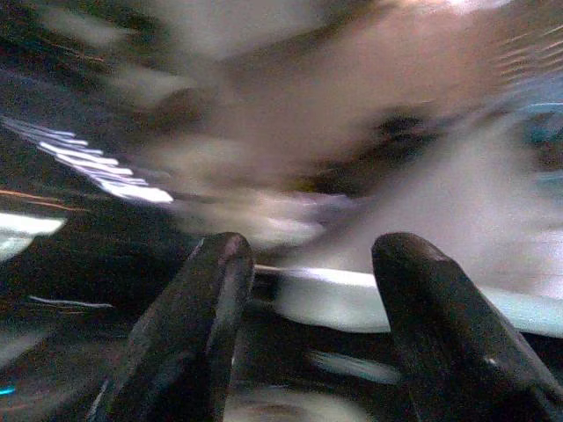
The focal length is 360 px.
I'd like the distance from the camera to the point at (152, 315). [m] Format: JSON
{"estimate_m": 0.066}
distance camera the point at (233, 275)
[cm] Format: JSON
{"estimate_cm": 8.1}
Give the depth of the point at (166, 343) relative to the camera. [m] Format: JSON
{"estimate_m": 0.061}
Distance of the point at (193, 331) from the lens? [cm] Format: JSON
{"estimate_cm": 6.1}
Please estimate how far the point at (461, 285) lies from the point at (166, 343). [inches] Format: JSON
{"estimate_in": 2.2}
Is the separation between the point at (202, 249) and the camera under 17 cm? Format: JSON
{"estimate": true}
